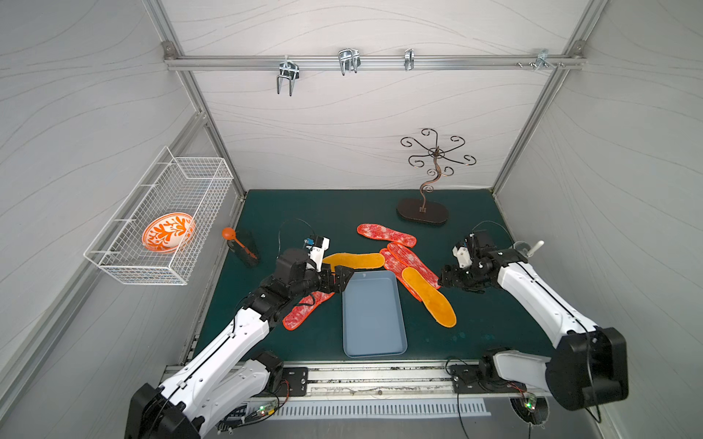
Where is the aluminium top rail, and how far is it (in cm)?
(172, 63), 79.0 cm
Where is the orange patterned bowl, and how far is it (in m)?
(167, 232), 0.675 m
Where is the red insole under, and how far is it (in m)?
(390, 264), 0.995 m
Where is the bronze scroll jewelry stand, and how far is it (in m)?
(416, 209), 1.154 m
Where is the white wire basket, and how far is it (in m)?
(158, 237), 0.658 m
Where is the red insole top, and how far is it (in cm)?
(369, 231), 109.2 cm
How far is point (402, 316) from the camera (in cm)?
83.4
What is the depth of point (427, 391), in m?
0.749
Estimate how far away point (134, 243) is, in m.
0.636
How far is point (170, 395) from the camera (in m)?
0.404
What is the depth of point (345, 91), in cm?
92.2
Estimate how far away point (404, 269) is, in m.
0.975
